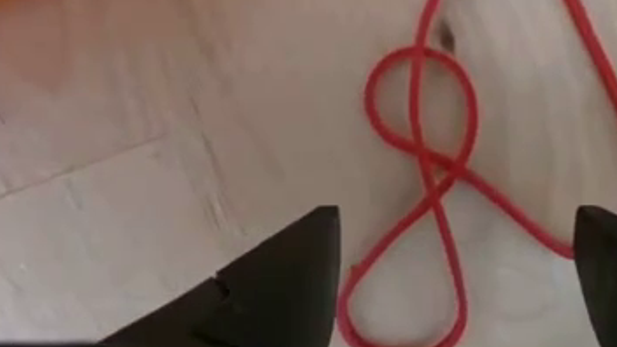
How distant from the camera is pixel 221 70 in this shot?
4.58 inches

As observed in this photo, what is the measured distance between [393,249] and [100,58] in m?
0.071

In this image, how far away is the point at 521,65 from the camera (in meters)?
0.107

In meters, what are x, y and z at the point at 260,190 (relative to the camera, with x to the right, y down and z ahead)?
(-0.009, 0.003, 0.122)

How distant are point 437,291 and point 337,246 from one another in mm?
34

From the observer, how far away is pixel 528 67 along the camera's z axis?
0.107 m

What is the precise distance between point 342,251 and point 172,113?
45 millimetres

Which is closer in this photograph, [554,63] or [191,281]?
[554,63]

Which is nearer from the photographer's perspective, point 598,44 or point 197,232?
point 598,44

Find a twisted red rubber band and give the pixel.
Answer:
(447, 169)

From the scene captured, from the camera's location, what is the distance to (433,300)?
123 mm

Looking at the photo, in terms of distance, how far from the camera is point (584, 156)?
0.360ft

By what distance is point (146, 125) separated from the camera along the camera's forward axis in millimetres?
122

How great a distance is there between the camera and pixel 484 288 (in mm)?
121

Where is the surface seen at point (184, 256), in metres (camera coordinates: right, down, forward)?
(-0.026, 0.018, 0.129)

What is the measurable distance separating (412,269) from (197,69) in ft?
0.200

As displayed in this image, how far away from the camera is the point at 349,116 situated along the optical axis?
0.115 meters
